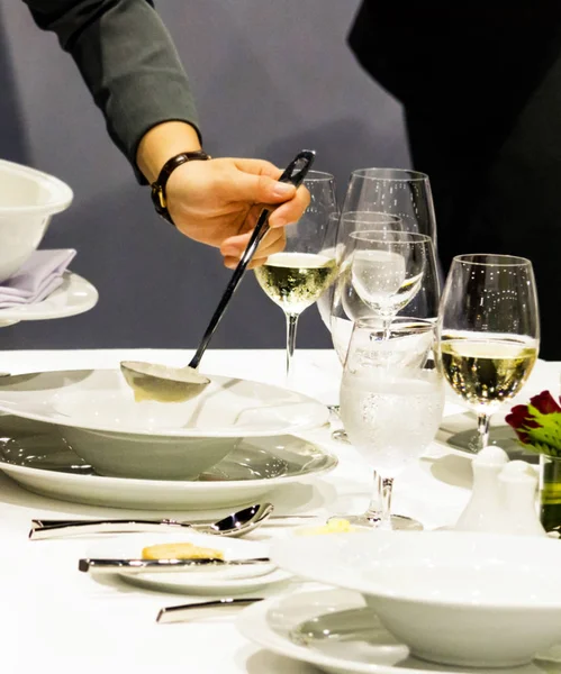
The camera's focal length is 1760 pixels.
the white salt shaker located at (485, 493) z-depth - 129 cm
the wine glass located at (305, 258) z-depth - 190 cm
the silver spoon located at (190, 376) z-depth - 160 cm
